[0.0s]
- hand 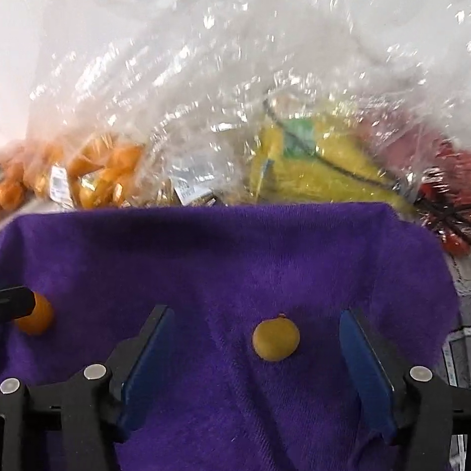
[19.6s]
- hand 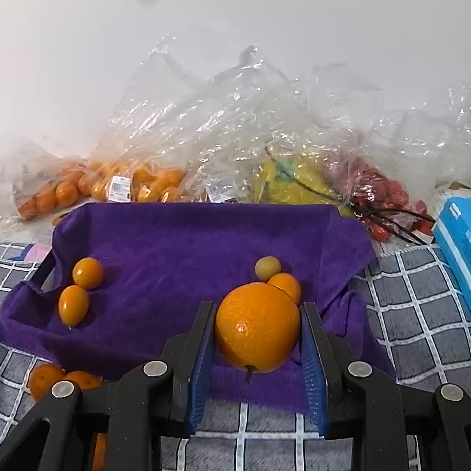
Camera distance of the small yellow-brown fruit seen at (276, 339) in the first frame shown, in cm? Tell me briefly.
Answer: 15.7 cm from the camera.
